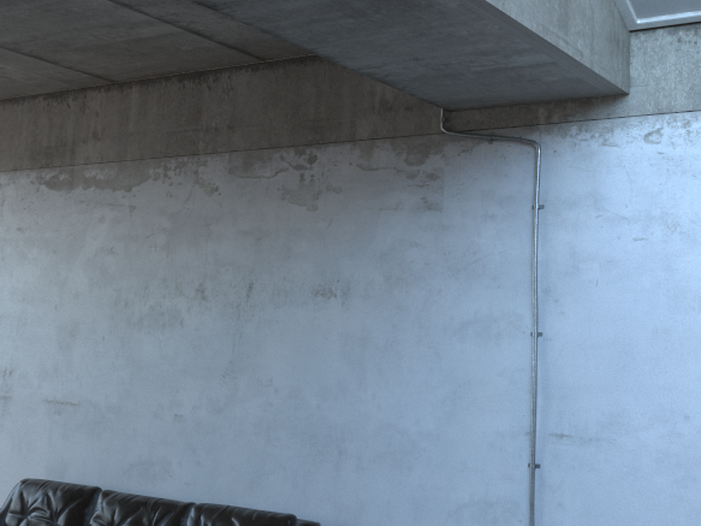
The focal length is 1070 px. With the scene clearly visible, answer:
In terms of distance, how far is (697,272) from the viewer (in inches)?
211

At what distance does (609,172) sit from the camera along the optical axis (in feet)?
18.6

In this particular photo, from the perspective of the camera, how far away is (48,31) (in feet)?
21.6

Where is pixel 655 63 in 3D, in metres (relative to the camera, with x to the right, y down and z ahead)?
(1.62, -1.06, 5.58)

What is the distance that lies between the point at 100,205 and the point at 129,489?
2024 millimetres

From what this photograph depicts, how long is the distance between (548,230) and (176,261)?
108 inches

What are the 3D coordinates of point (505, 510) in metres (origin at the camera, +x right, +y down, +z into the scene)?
(0.84, 1.34, 5.85)

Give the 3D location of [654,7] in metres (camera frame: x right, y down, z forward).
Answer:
(1.59, -1.33, 5.48)

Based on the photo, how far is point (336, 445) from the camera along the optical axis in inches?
256

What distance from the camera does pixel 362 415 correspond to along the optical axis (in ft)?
21.0

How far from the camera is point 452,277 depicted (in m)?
6.15

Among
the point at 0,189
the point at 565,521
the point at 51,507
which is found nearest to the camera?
the point at 565,521

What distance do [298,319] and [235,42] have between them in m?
1.78

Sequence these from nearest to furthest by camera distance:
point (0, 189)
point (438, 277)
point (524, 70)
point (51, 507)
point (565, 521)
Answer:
point (524, 70) → point (565, 521) → point (438, 277) → point (51, 507) → point (0, 189)

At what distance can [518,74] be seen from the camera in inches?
210

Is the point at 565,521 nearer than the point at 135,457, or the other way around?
the point at 565,521

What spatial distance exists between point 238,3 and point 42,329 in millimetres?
4362

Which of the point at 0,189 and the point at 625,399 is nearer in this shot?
the point at 625,399

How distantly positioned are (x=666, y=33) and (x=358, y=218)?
2.12m

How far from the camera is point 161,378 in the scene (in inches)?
288

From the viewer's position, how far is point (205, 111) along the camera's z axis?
24.0 ft

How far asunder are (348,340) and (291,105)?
5.21ft

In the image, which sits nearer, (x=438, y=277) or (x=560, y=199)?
(x=560, y=199)
